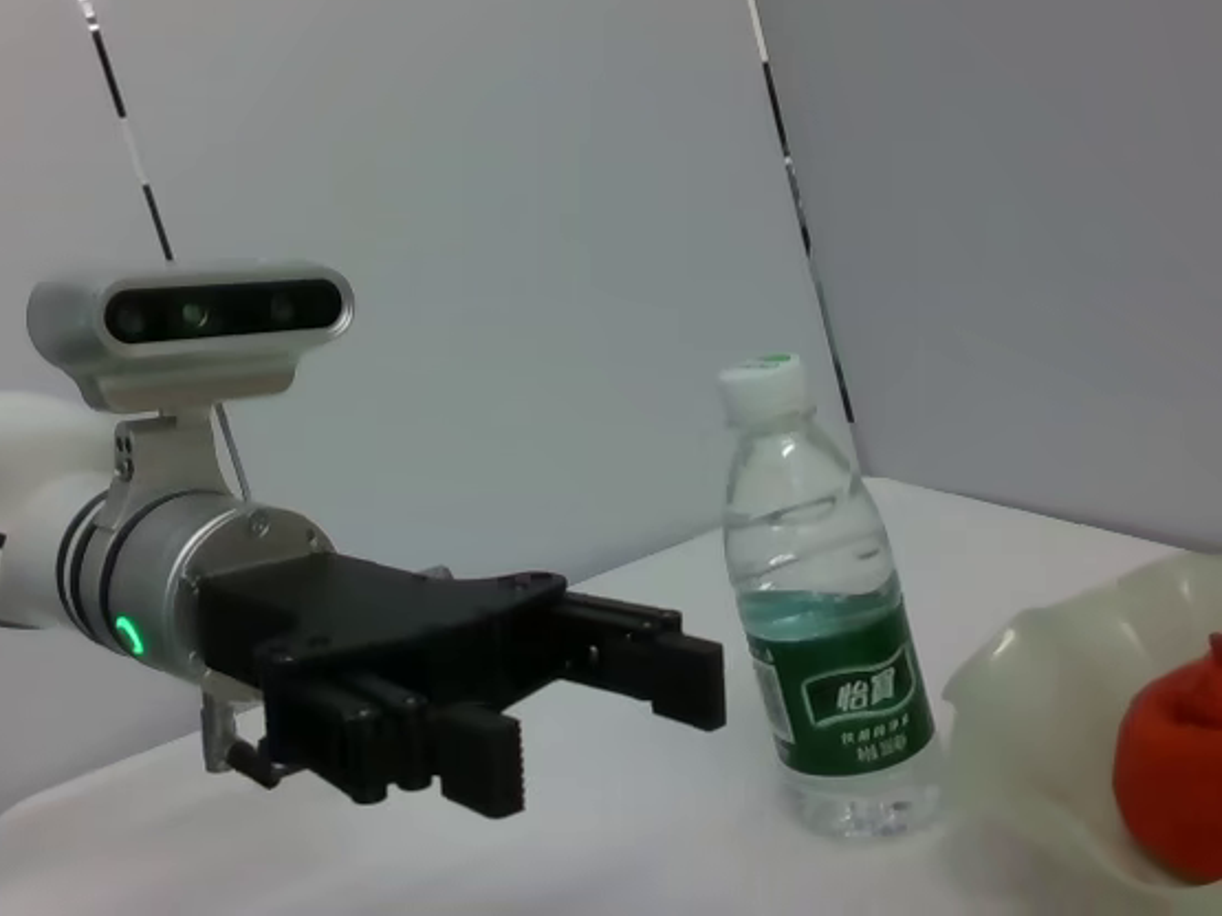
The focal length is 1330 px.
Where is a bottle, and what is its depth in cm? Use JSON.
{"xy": [824, 619], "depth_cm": 47.5}
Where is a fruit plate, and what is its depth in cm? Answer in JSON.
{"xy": [1068, 721], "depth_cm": 48.3}
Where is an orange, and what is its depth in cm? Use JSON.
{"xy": [1176, 751], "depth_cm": 41.0}
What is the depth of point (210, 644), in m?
0.369
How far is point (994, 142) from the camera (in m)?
0.709
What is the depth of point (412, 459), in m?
0.860
